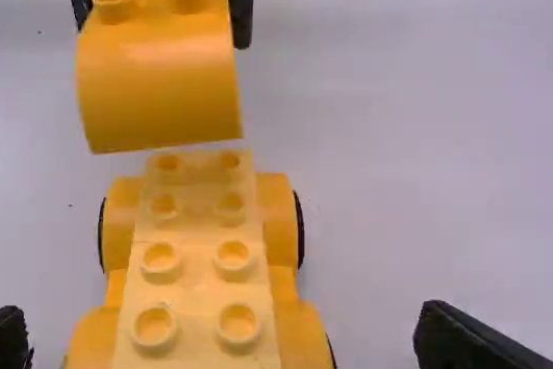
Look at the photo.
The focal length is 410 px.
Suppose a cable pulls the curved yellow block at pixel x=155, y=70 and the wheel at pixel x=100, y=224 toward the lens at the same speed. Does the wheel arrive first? No.
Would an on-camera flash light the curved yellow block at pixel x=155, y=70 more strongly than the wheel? Yes.
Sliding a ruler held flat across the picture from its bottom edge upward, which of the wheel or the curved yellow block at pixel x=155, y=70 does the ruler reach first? The wheel.
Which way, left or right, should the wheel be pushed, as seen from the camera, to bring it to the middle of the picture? Right.
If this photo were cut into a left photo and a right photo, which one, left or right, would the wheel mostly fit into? Left.
